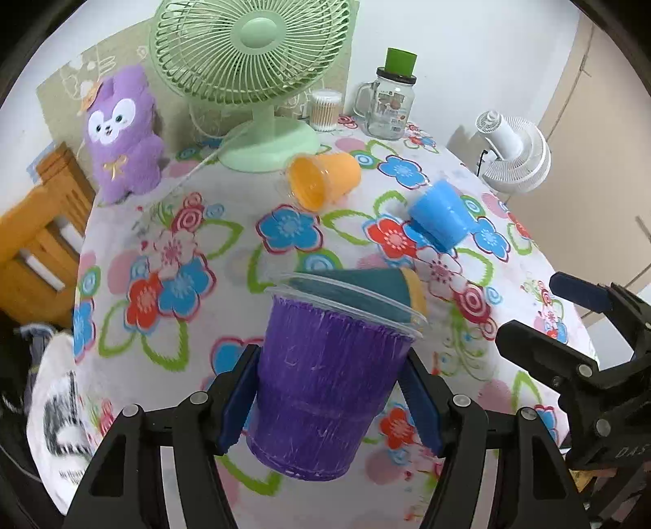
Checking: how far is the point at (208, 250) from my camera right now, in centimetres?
26.3 cm
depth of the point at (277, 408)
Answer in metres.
0.085 m
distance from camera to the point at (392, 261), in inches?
10.9 in
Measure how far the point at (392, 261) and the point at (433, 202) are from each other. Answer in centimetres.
8.5 cm
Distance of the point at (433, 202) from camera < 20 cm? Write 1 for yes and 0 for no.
0
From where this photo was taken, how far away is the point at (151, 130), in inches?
10.4 in
